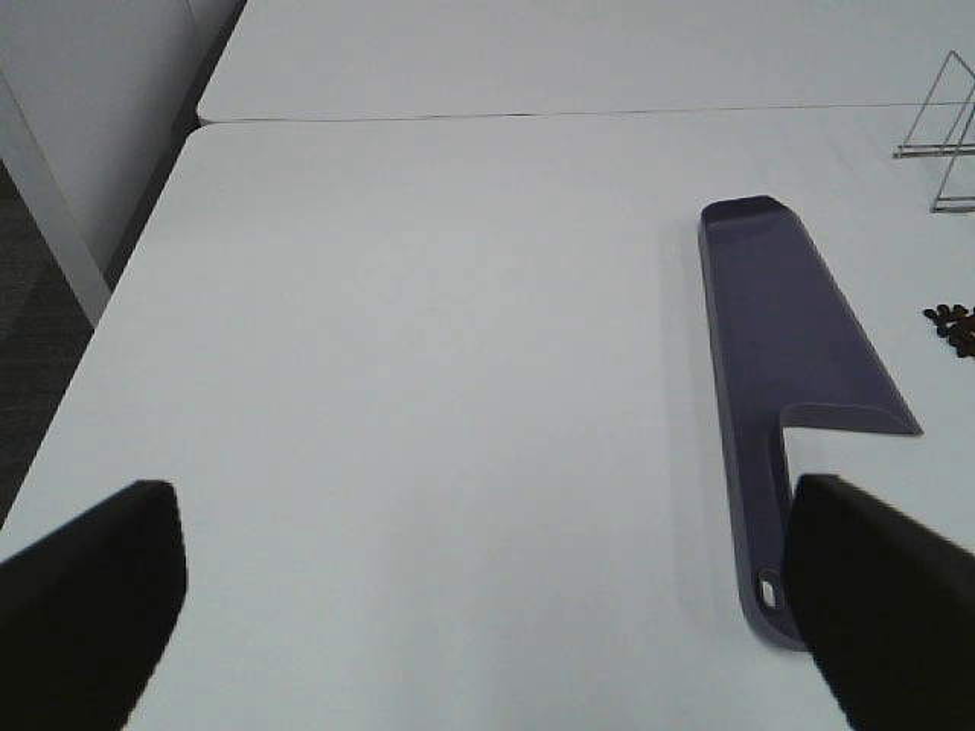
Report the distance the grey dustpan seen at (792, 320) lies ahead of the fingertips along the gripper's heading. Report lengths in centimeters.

35.9 centimeters from the fingertips.

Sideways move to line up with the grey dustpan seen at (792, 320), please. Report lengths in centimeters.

20.6 centimeters right, approximately.

